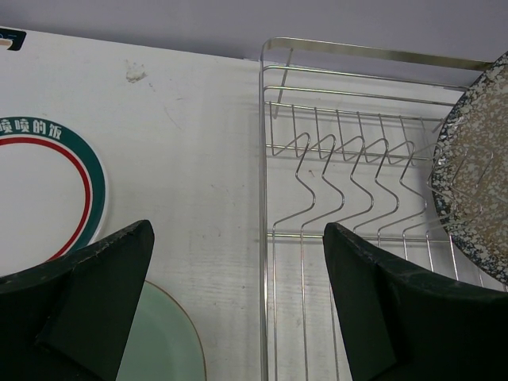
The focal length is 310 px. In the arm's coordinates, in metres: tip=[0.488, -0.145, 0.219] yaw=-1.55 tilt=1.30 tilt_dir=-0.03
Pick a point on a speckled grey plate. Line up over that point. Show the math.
Speckled grey plate: at (475, 127)
Spot straight below the gripper: (213, 284)
Gap right in the picture ≈ 0.291 m
Gap up in the picture ≈ 0.170 m
Picture right, in the arm's axes = (cos(yaw), sin(yaw)) = (cos(-1.55), sin(-1.55)) = (0.021, -1.000)
Picture up, in the arm's axes = (-sin(yaw), cos(yaw)) = (1.000, 0.021)
Move = gap right × picture right + gap up × picture up = 0.291 × (0.021, -1.000) + 0.170 × (1.000, 0.021) = (0.176, -0.287) m
New position = tip + move = (0.488, -0.145) + (0.176, -0.287) = (0.664, -0.432) m
Length of the move = √(0.176² + (-0.287)²) = 0.337 m
Lined up before the move (within 0.02 m)? 0.337 ≥ 0.02, so no
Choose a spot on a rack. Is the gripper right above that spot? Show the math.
Rack: at (350, 154)
Spot straight below the gripper: (213, 284)
Gap right in the picture ≈ 0.173 m
Gap up in the picture ≈ 0.168 m
Picture right, in the arm's axes = (cos(yaw), sin(yaw)) = (cos(-1.55), sin(-1.55)) = (0.021, -1.000)
Picture up, in the arm's axes = (-sin(yaw), cos(yaw)) = (1.000, 0.021)
Move = gap right × picture right + gap up × picture up = 0.173 × (0.021, -1.000) + 0.168 × (1.000, 0.021) = (0.172, -0.169) m
New position = tip + move = (0.488, -0.145) + (0.172, -0.169) = (0.660, -0.314) m
Length of the move = √(0.172² + (-0.169)²) = 0.241 m
Lined up (within 0.02 m)? 0.241 ≥ 0.02, so no
